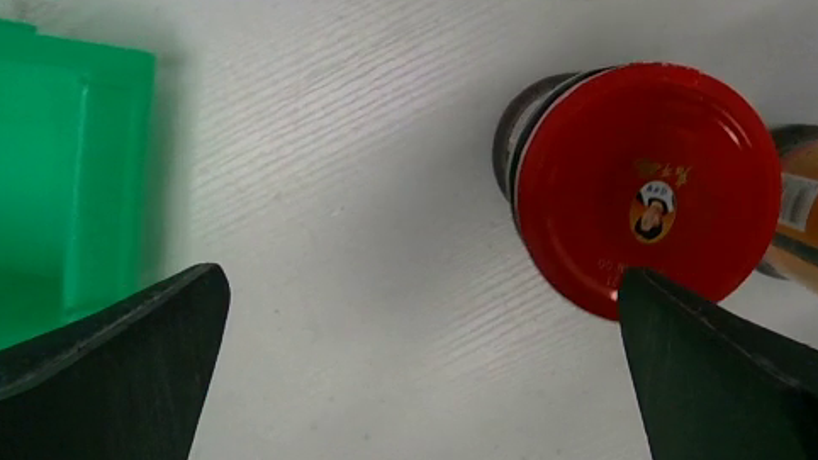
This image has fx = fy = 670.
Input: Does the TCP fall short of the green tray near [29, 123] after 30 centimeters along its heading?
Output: no
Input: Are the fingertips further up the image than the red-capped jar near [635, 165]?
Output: no
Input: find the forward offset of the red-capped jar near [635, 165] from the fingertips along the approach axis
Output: 2.7 centimeters
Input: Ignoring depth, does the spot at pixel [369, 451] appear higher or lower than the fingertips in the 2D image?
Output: lower
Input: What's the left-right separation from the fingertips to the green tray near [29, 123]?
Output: left 17.9 centimeters
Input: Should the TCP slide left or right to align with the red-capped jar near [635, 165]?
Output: right
